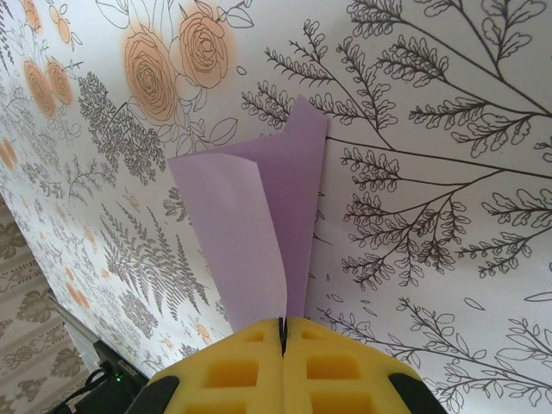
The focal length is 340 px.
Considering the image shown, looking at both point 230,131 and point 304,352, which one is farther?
point 230,131

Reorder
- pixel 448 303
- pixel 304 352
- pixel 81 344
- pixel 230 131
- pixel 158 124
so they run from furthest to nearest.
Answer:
pixel 81 344, pixel 158 124, pixel 230 131, pixel 448 303, pixel 304 352

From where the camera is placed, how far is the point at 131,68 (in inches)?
6.26

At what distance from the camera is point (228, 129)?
0.440 feet

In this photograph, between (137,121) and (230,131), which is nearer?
(230,131)

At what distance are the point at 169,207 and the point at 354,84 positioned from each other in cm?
13.2

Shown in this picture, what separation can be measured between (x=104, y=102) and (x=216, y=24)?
0.346 feet

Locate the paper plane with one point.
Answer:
(259,224)

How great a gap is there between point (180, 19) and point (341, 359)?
0.417 ft

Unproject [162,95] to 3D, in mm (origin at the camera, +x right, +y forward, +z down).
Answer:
(-53, 152, -50)

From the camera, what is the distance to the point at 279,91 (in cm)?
11.1

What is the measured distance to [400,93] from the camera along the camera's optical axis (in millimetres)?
88

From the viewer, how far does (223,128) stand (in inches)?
5.33

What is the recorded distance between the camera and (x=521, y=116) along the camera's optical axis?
2.89 inches

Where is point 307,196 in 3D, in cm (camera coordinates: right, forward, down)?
(1.0, 11.6, -0.4)

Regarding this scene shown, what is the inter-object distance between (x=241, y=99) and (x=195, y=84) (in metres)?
0.026

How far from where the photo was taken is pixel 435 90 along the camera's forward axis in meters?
0.082

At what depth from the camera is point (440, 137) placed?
0.086 metres
